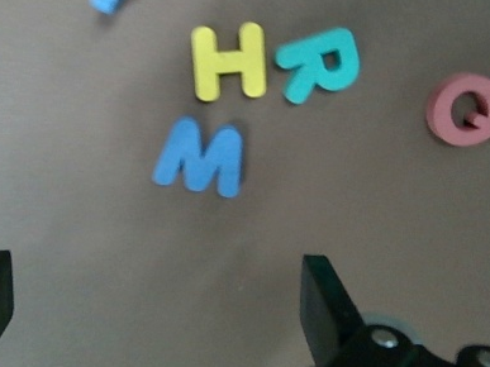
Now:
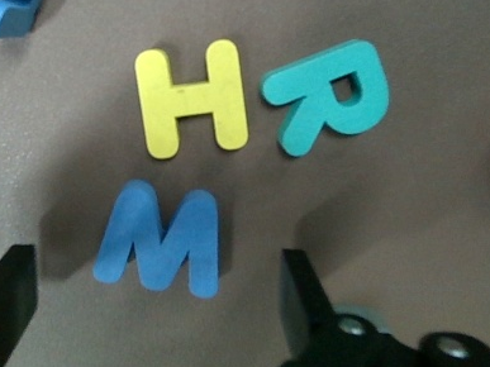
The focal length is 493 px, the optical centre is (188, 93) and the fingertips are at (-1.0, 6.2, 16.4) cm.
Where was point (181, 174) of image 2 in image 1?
[217, 112]
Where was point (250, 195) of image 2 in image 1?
[262, 129]
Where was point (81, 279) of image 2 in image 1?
[143, 182]
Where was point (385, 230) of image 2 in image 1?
[352, 158]
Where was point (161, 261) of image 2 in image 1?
[200, 172]
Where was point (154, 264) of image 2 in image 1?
[195, 174]
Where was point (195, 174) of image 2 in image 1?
[227, 111]
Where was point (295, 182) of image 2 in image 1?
[293, 122]
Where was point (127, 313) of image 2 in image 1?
[174, 206]
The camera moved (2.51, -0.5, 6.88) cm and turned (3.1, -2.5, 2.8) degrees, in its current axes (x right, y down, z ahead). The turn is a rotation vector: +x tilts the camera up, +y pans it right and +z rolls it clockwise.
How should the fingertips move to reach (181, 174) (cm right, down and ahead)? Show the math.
In image 1: (217, 112)
Lens distortion: small
Without the rotation = (217, 112) rotated by (-3.1, 2.5, -2.8) degrees = (240, 137)
Shift in x = 240 - 181 = 59 px
Pixels from centre = 240 - 188 = 52 px
Depth = (focal length * move right - pixels from centre * move ahead) / shift = (493 * 2.51 - 52 * 6.88) / 59 = (1237.43 - 357.76) / 59 = 879.67 / 59 = 14.9 cm
Right of the camera = (x - centre x) * depth / focal length = (181 - 188) * 14.9 / 493 = -0.2 cm
Down from the camera = (y - centre y) * depth / focal length = (174 - 93) * 14.9 / 493 = 2.4 cm
From the fingertips = (right, down, depth) - fingertips = (-0.2, 2.4, 14.9) - (-1.0, 6.2, 16.4) = (0.8, -3.8, -1.5) cm
If I closed now, would that point be between the fingertips? no
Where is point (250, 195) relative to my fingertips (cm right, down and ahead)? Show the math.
In image 1: (262, 129)
Lens distortion: small
Without the rotation = (262, 129) rotated by (-3.1, 2.5, -2.8) degrees = (287, 152)
Shift in y = 152 - 195 = -43 px
Pixels from centre = 152 - 93 = 59 px
Depth = (focal length * move down - pixels from centre * move ahead) / shift = (493 * (-0.5) - 59 * 6.88) / (-43) = (-246.5 - 405.92) / (-43) = -652.42 / (-43) = 15.2 cm
Right of the camera = (x - centre x) * depth / focal length = (250 - 188) * 15.2 / 493 = 1.9 cm
Down from the camera = (y - centre y) * depth / focal length = (195 - 93) * 15.2 / 493 = 3.1 cm
From the fingertips = (right, down, depth) - fingertips = (1.9, 3.1, 15.2) - (-1.0, 6.2, 16.4) = (2.9, -3.1, -1.2) cm
If I closed now, would that point be between the fingertips? no
